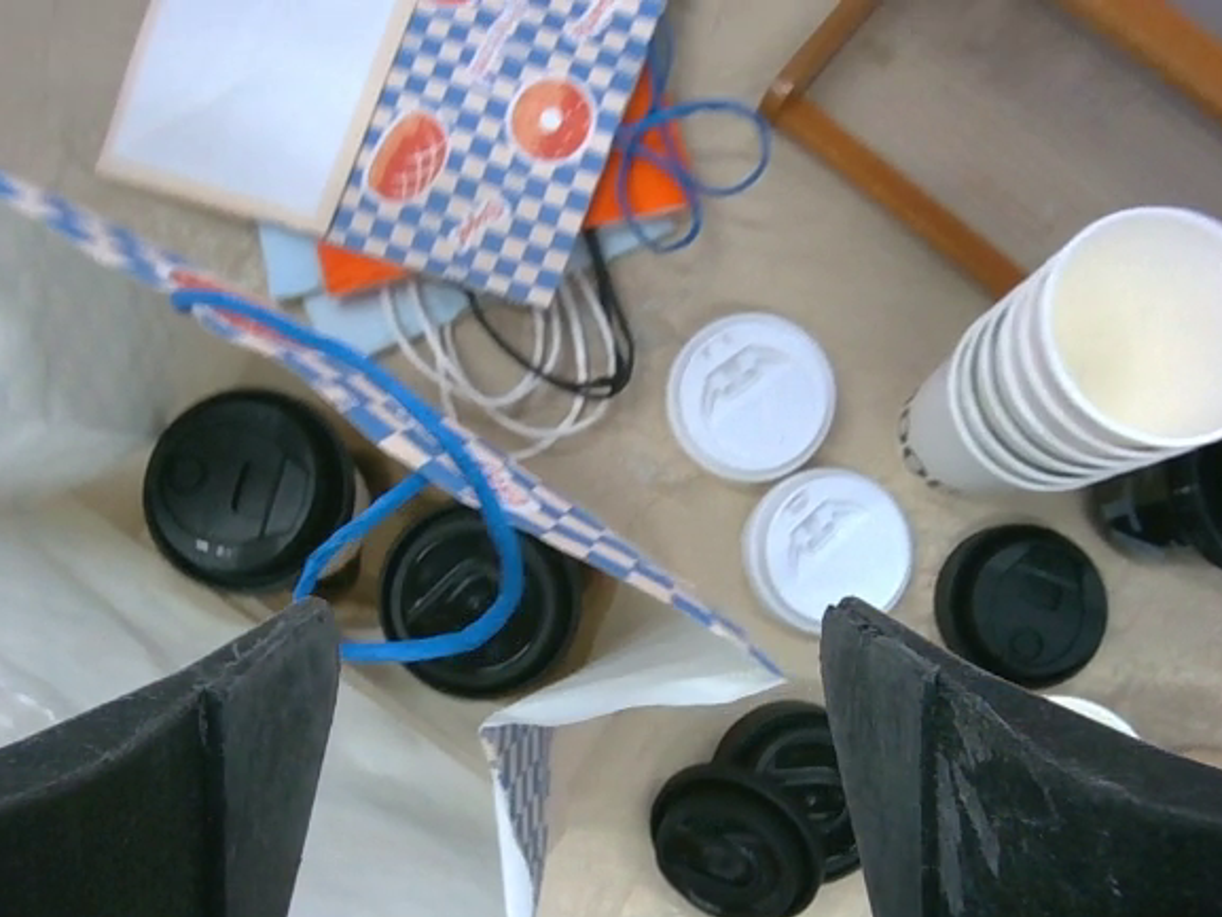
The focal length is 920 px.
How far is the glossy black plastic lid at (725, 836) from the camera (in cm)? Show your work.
True size: about 8.6 cm
Opposite edges: (669, 780), (800, 911)
Size in the image = sqrt((800 - 669)^2 + (911 - 780)^2) = 185 px
Distance = focal length * true size / size in the image = 920 * 8.6 / 185 = 42.8 cm
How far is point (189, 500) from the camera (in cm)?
37.7
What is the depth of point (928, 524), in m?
0.51
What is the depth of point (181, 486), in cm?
37.9
